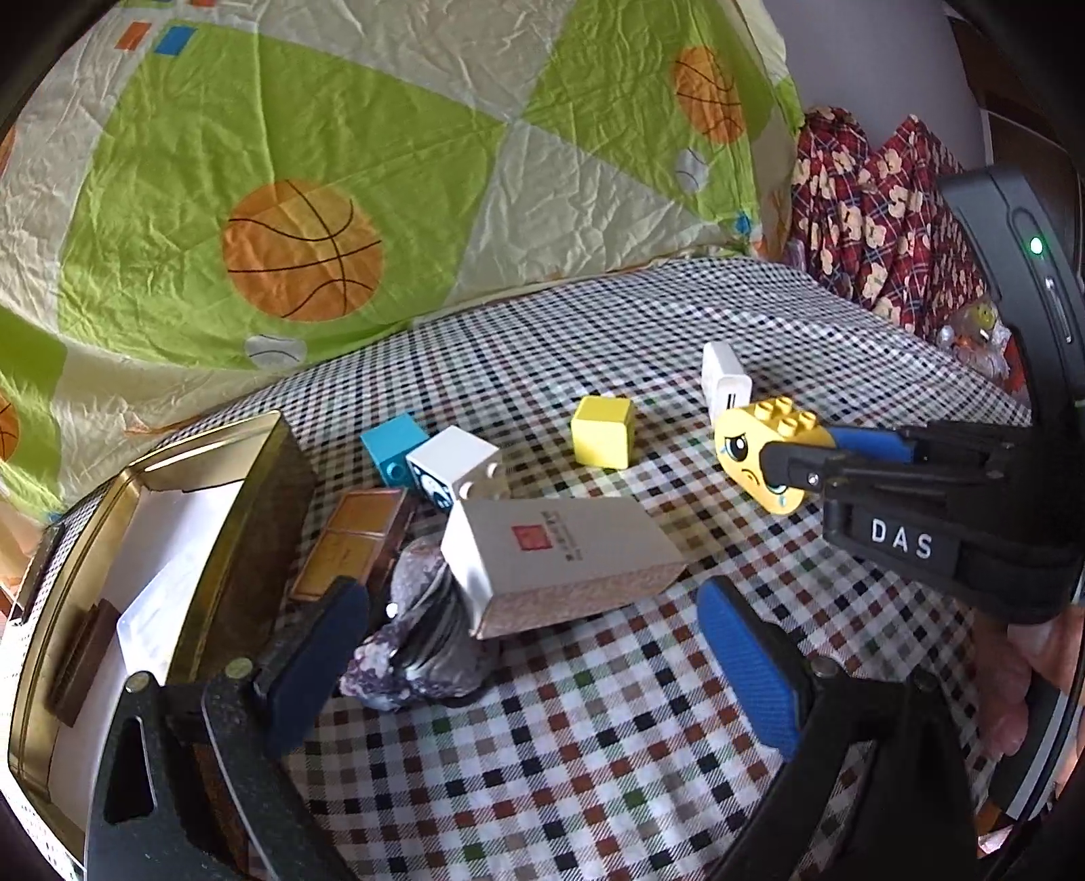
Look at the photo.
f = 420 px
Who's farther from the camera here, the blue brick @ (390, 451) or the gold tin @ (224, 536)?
I think the blue brick.
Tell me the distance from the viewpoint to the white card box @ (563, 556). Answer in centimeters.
Its depth is about 13 centimeters.
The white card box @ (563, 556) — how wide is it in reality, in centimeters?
4 centimeters, roughly.
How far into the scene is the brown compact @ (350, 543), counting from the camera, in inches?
About 7 inches from the camera.
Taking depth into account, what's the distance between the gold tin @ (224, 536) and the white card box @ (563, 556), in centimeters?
15 centimeters
